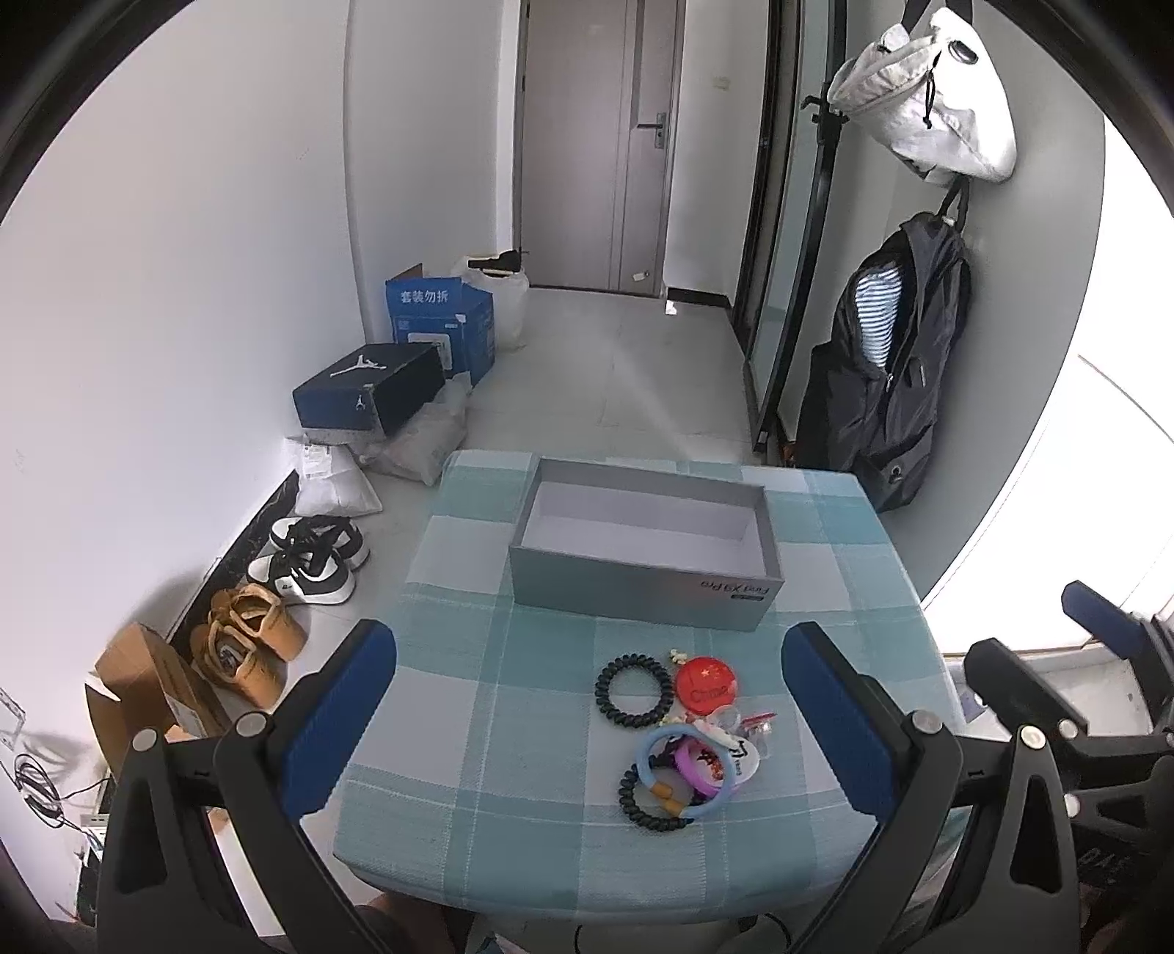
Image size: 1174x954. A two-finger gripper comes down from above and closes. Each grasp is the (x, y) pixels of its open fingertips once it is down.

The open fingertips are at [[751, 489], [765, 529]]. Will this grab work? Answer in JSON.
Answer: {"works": false, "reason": "finger_hits_object"}

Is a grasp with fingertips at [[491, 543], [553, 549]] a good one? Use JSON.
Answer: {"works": true}

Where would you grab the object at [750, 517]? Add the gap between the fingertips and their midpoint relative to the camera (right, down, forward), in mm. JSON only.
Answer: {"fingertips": [[731, 553], [785, 556]], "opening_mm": 46, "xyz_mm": [132, 42, 325]}

